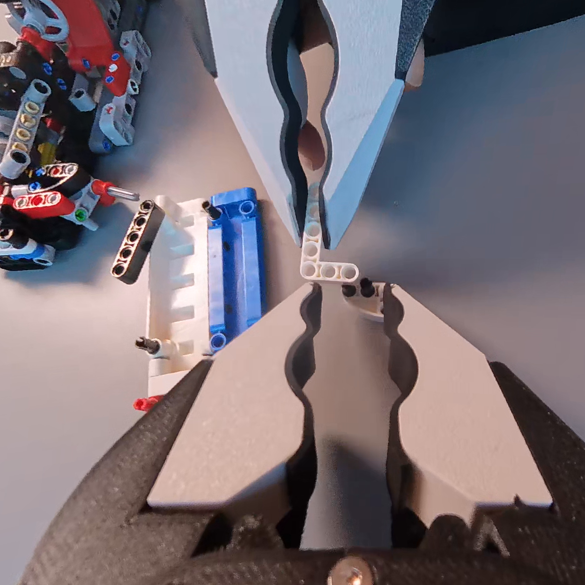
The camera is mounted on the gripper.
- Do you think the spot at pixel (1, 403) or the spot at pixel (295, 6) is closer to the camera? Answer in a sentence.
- Comparing the spot at pixel (1, 403) and the spot at pixel (295, 6), the smaller distance from the camera belongs to the spot at pixel (295, 6).
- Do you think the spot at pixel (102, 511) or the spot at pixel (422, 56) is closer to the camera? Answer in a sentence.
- Comparing the spot at pixel (102, 511) and the spot at pixel (422, 56), the smaller distance from the camera belongs to the spot at pixel (102, 511).
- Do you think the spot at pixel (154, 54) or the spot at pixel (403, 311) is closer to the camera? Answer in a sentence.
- Comparing the spot at pixel (154, 54) and the spot at pixel (403, 311), the smaller distance from the camera belongs to the spot at pixel (403, 311).
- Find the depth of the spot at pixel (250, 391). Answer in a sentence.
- In this image, the depth of the spot at pixel (250, 391) is roughly 8.7 centimeters.
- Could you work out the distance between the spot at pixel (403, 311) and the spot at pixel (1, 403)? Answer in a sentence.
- Taking depth into account, the spot at pixel (403, 311) and the spot at pixel (1, 403) are 19.0 centimeters apart.
